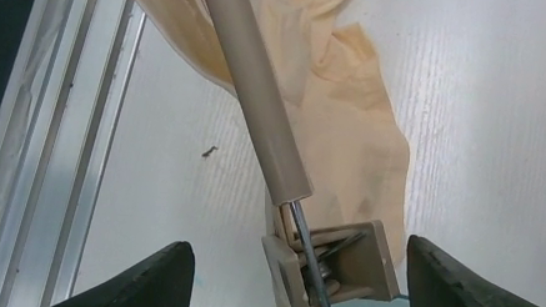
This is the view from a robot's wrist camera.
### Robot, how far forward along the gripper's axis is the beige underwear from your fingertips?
Looks like 159 millimetres.

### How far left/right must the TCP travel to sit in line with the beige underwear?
Best guess: 32 millimetres right.

